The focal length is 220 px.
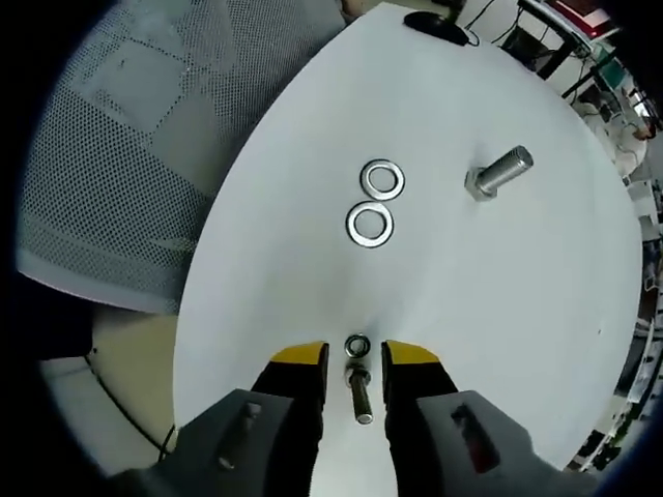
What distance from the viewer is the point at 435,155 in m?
0.173

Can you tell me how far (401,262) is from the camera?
6.32 inches

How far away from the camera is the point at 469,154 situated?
175 mm

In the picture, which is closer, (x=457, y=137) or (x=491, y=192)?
(x=491, y=192)

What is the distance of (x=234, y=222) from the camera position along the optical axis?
161mm

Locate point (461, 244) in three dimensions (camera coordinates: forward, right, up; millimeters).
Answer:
(164, 94, 1)

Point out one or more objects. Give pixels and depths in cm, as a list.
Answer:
- white table [518,300]: 16.0 cm
- small bolt [359,388]: 12.2 cm
- threaded stud [500,172]: 13.0 cm

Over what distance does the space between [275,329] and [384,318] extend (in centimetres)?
8.4

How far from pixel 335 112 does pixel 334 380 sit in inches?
9.11

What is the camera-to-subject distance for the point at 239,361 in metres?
0.148

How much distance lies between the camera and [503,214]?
169 mm

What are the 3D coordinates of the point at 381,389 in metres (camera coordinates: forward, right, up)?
(0.148, 0.028, -0.116)

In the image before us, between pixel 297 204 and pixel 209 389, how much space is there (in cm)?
19.2

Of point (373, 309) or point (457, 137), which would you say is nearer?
point (373, 309)

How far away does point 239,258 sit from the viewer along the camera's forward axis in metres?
0.158

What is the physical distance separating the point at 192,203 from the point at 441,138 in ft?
0.818

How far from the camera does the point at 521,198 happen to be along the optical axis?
0.173 m
